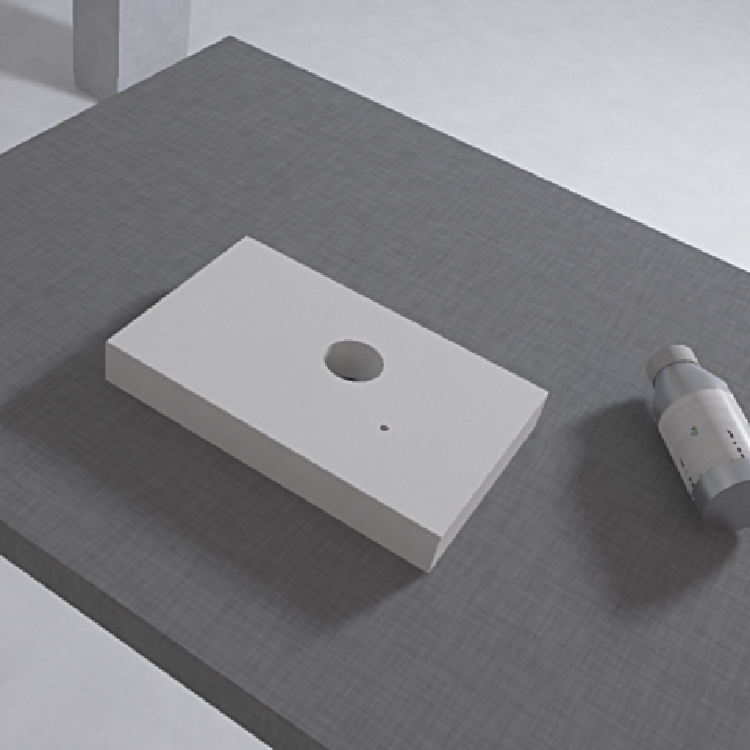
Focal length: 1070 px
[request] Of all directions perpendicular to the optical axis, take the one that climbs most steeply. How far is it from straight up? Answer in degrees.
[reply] 42
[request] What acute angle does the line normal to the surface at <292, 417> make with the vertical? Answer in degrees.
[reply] 0
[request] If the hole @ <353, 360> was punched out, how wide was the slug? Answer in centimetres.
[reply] 3.5
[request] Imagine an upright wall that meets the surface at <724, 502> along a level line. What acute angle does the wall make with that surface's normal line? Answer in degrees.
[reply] 90
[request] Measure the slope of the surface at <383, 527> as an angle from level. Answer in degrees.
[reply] 90
